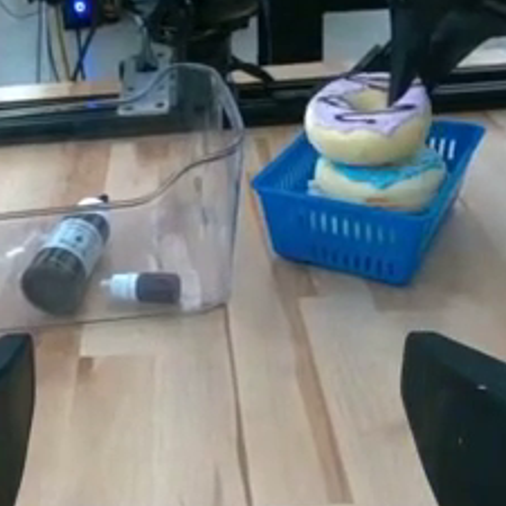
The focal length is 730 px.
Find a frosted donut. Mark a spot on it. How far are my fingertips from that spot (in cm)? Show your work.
Where the fingertips would meet: pixel (224, 359), depth ~ 11.0 cm
Frosted donut: pixel (367, 131), depth ~ 44.3 cm
Forward = object depth - fingertip depth = 44.3 - 11.0 = 33.3 cm
Right of the fingertips ~ 11.8 cm
Down from the fingertips ~ -8.0 cm
Distance = sqrt(forward**2 + right**2 + down**2) = sqrt(33.3**2 + 11.8**2 + (-8.0)**2) = 36.2 cm
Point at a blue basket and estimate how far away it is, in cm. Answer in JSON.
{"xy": [347, 237], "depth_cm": 44.6}
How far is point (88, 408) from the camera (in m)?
0.38
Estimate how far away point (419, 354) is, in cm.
10.2
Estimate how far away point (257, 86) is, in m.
0.71
